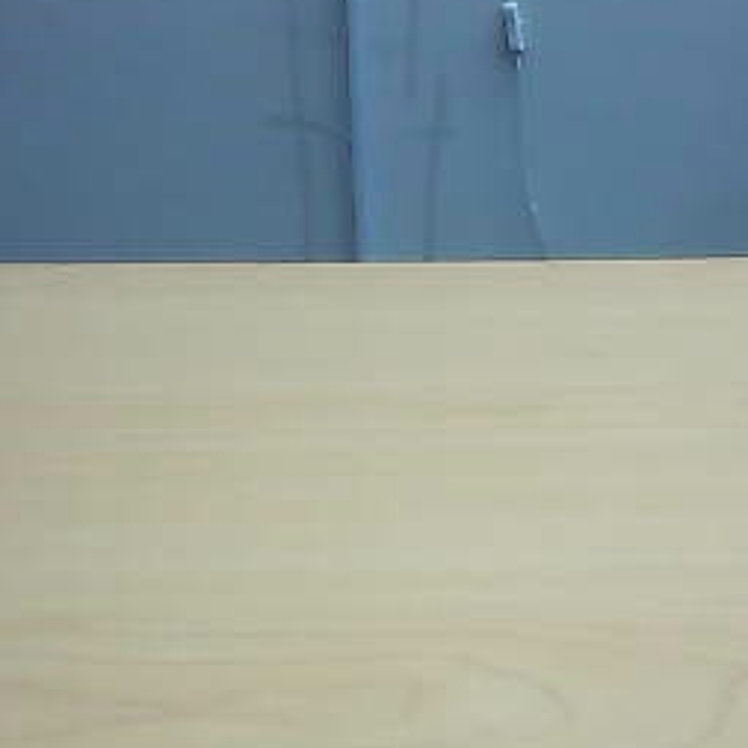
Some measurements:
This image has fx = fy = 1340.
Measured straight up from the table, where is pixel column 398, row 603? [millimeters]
It's 0 mm up.
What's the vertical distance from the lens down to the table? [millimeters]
It's 237 mm up.
